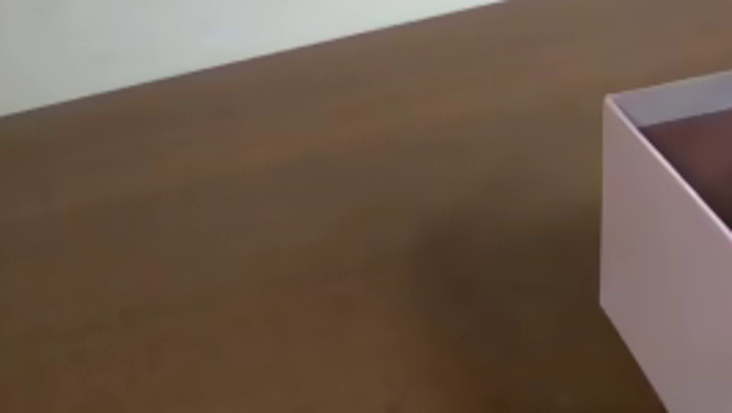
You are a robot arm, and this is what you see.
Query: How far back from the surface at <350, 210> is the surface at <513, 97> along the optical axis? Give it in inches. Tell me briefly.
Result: Around 3.0 inches deeper.
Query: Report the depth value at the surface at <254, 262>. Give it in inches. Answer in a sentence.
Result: It's roughly 16.6 inches from the lens.
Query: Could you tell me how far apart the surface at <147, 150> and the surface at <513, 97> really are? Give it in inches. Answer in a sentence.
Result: My estimate is 8.6 inches.
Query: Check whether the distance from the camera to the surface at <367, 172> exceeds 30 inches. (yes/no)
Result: no
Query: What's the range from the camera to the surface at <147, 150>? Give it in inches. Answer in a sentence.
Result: The depth is 20.9 inches.
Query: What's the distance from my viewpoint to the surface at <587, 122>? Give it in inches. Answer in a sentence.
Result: Its depth is about 19.3 inches.
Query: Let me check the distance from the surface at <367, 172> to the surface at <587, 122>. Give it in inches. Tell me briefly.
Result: approx 4.7 inches
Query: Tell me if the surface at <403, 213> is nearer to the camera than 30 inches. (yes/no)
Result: yes
